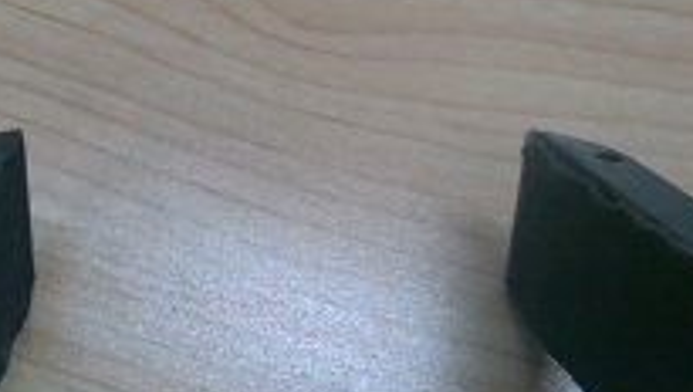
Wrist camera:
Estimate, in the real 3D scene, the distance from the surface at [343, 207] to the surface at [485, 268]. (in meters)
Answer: 0.023
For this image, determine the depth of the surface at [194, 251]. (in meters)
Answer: 0.110
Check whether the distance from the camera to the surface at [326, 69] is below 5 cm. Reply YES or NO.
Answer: NO
